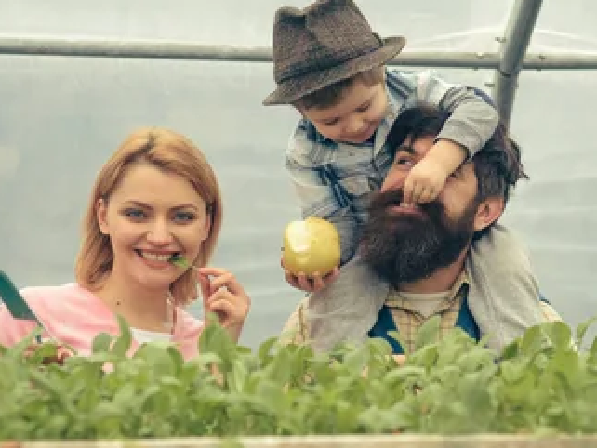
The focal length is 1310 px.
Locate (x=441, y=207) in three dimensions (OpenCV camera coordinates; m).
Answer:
(0.35, -0.04, 3.22)

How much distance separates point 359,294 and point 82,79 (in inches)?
65.7

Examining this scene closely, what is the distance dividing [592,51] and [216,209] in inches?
78.5

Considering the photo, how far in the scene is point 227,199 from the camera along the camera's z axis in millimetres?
4634

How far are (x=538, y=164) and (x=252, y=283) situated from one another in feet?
3.70

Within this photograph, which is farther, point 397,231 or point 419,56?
point 419,56

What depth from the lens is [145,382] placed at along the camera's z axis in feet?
6.26

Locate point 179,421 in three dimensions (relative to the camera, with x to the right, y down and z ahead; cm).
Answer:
(-16, 27, 183)

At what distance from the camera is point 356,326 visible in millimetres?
3205

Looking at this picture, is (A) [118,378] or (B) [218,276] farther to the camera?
(B) [218,276]

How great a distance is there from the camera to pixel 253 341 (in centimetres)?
475

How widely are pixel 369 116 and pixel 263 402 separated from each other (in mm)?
1422

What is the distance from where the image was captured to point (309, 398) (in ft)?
5.98

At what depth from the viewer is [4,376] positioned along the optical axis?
6.07 ft

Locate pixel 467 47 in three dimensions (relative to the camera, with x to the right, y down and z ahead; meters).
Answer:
(0.58, -0.61, 4.49)

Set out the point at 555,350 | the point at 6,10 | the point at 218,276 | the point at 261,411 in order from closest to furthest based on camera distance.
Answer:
the point at 261,411
the point at 555,350
the point at 218,276
the point at 6,10

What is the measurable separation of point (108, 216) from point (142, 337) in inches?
11.5

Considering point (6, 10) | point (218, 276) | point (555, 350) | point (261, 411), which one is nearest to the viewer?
point (261, 411)

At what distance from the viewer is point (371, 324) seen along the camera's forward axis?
3.23m

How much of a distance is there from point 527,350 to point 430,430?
0.54m

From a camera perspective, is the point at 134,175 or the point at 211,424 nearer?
the point at 211,424

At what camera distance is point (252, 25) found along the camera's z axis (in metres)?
4.47

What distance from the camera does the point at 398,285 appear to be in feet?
10.9
